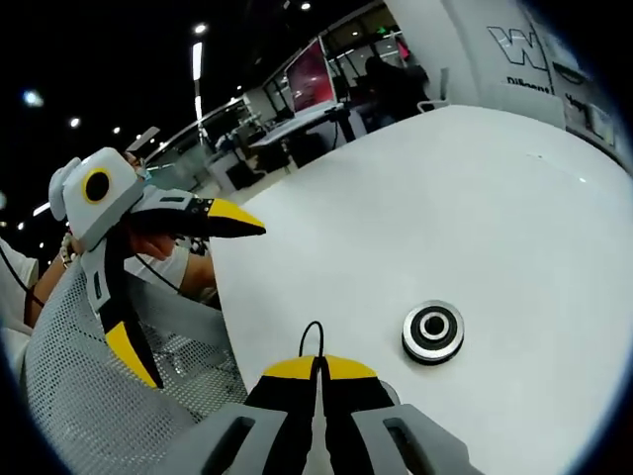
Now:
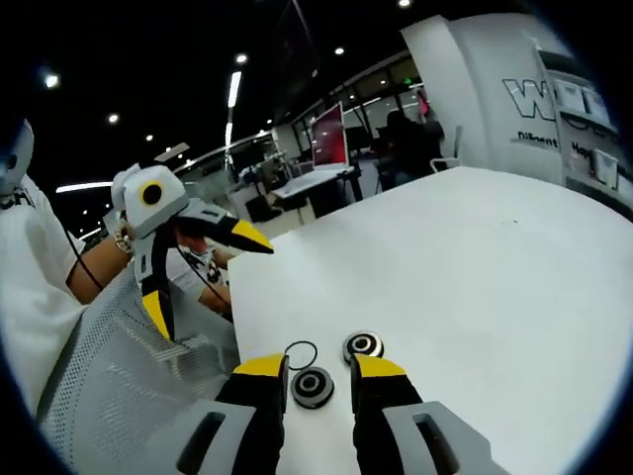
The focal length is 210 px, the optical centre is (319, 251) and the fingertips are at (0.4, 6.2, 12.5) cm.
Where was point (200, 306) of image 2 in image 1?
[180, 298]
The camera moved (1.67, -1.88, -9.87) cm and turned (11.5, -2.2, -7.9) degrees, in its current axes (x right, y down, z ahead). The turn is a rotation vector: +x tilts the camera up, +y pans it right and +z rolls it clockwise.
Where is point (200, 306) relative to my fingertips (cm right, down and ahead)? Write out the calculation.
Same point in image 1: (180, 298)
Lens distortion: too large to triangulate
Depth ≈ 29.1 cm
Right of the camera ≈ -19.2 cm
Down from the camera ≈ 8.9 cm
From the fingertips = (right, down, depth) - fingertips = (-19.2, 8.9, 29.1) - (0.4, 6.2, 12.5) = (-19.6, 2.7, 16.6) cm
Would the fingertips close on that exact spot? no
